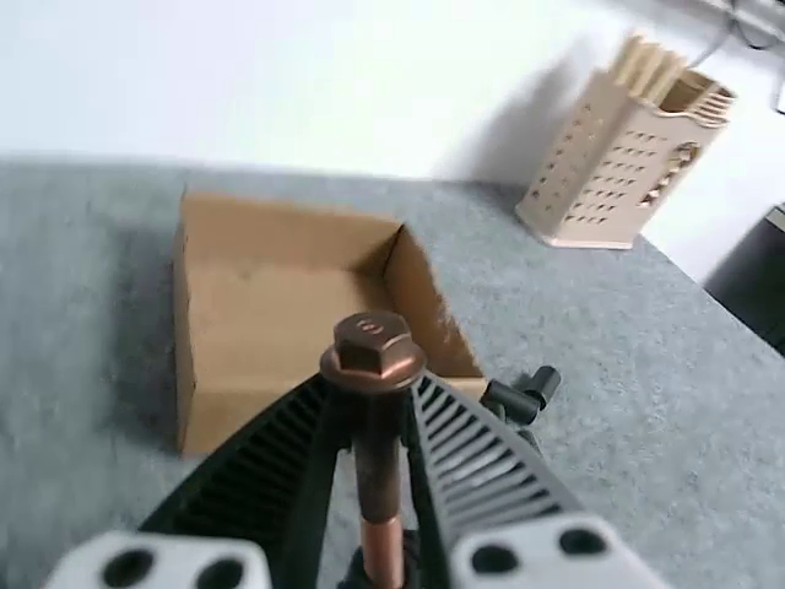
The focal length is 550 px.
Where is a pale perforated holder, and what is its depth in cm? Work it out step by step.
Position in the image: (626, 160)
Edges: (568, 245), (655, 106)
Size in the image = √((655 - 568)² + (245 - 106)²) = 164 px
Actual size ≈ 15.2 cm
Distance = focal length × actual size / size in the image = 550 × 15.2 / 164 = 51.0 cm
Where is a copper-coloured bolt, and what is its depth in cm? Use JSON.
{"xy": [374, 405], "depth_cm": 11.1}
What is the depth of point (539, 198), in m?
0.572
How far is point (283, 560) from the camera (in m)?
0.079
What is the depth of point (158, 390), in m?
0.290
